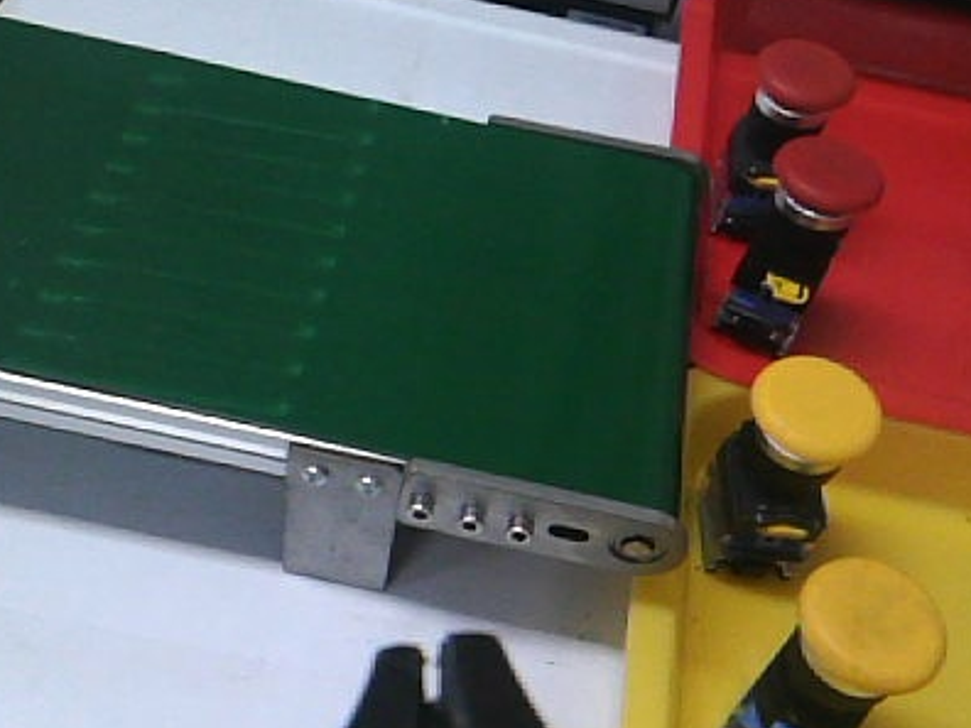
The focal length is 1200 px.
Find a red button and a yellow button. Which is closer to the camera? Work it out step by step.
Red button: pixel (805, 77), depth ≈ 44.3 cm
Yellow button: pixel (874, 640), depth ≈ 30.2 cm
Depths: 30.2 < 44.3
Closer to the camera: yellow button
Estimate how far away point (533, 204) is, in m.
0.40
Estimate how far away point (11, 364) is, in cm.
33.6
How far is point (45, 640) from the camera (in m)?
0.36
